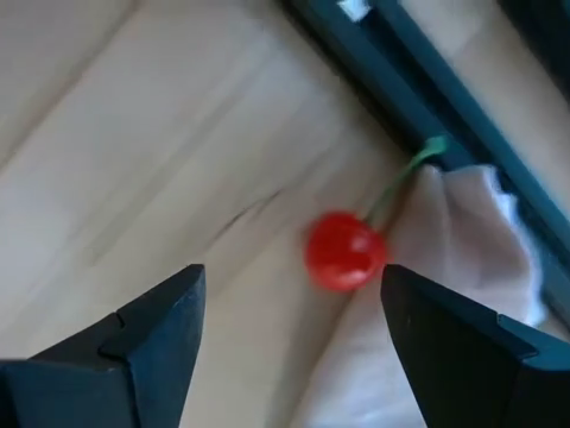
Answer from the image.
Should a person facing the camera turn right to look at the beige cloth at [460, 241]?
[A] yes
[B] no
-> [B] no
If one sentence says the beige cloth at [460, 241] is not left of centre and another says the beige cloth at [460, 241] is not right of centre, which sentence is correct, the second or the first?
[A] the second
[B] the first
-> [B] the first
